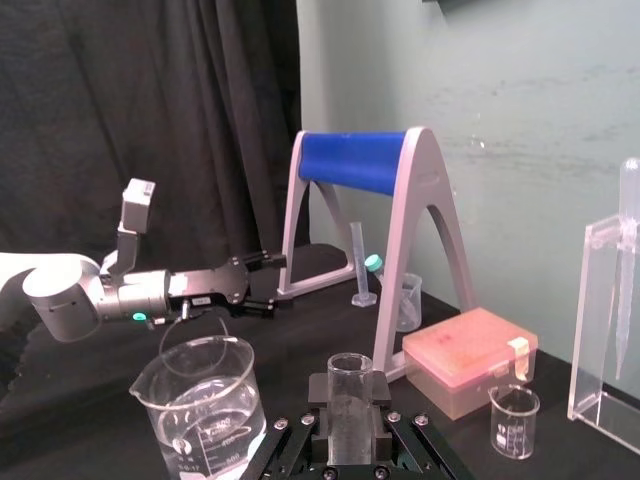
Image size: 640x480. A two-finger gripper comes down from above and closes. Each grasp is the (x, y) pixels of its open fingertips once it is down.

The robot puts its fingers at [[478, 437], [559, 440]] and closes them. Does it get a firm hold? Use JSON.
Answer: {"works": true}

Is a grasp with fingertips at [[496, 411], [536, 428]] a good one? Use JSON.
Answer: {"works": false, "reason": "too_narrow"}

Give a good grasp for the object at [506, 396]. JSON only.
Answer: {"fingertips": [[476, 417], [552, 432]]}

